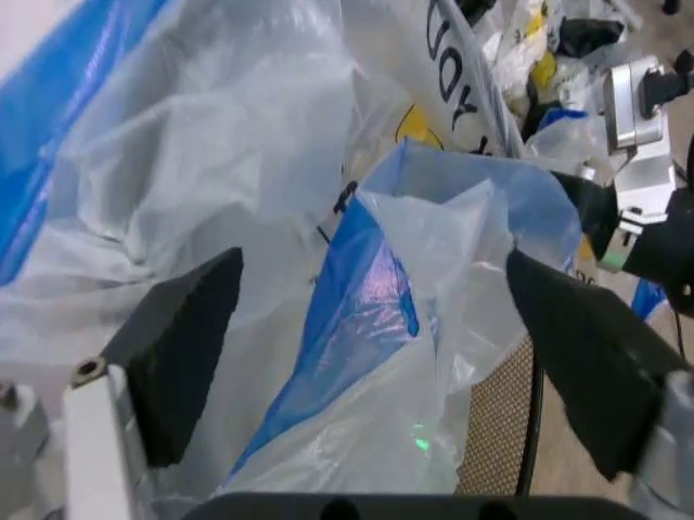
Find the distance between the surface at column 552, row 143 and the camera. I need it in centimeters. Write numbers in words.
Seventy-seven centimetres.
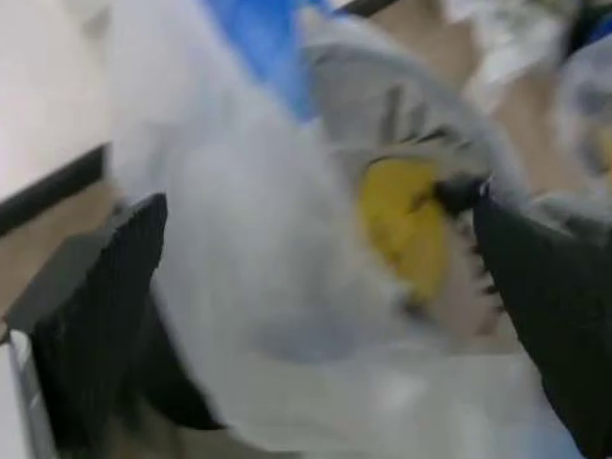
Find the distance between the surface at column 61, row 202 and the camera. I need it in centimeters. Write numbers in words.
Fifty-six centimetres.
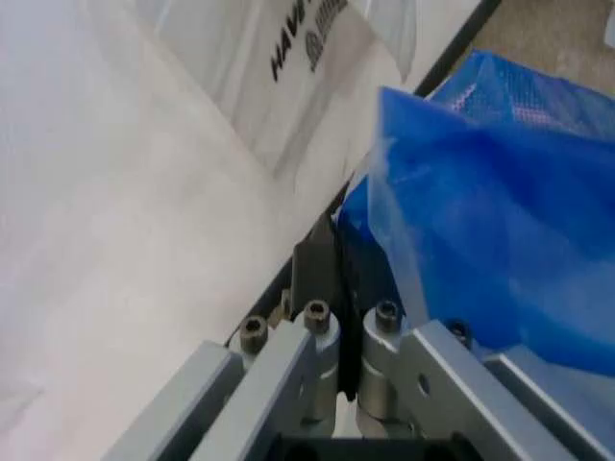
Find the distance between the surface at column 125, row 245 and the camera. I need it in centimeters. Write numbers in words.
Twenty-eight centimetres.
